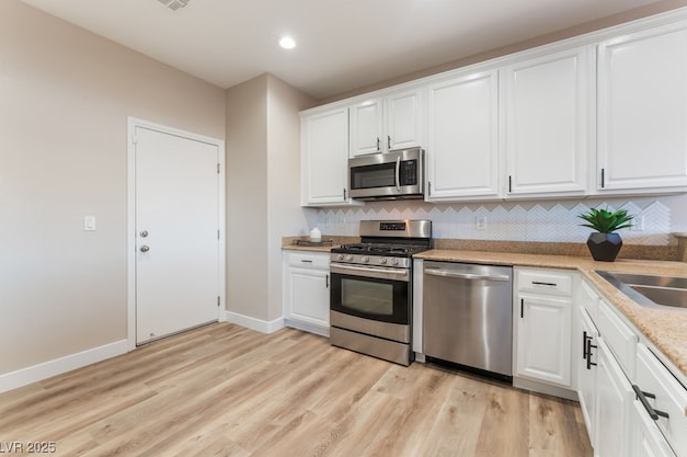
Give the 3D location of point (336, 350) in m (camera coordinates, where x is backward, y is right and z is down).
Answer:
(-2.79, -0.06, 1.15)

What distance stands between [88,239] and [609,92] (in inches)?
162

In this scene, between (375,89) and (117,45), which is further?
(375,89)

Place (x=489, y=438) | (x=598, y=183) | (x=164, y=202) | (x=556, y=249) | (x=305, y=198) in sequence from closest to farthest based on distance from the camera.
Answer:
(x=489, y=438) < (x=598, y=183) < (x=556, y=249) < (x=164, y=202) < (x=305, y=198)

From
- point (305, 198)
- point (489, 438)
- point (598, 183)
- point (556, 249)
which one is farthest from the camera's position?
point (305, 198)

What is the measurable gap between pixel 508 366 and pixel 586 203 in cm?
144

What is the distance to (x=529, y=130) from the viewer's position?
2.28m

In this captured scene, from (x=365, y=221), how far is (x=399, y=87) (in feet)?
4.65

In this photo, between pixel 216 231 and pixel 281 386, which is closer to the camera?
pixel 281 386

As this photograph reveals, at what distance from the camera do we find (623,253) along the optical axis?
221 centimetres

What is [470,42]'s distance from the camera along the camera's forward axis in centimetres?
261

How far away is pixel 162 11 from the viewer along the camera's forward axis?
2.23 metres

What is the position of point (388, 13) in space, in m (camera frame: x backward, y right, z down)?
(-2.24, 0.34, -1.65)

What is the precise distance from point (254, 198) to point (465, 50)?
257cm

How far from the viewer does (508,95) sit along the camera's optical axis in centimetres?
235

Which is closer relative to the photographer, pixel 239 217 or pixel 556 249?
pixel 556 249

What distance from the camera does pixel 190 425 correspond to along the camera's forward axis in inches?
68.1

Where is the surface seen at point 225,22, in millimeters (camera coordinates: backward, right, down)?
(-2361, -955, -1662)

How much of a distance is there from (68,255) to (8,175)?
2.20ft

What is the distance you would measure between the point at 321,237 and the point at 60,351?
252 centimetres

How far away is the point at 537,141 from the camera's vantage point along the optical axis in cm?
226

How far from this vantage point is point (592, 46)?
2060mm

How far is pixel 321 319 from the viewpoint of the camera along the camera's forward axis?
3.06 meters
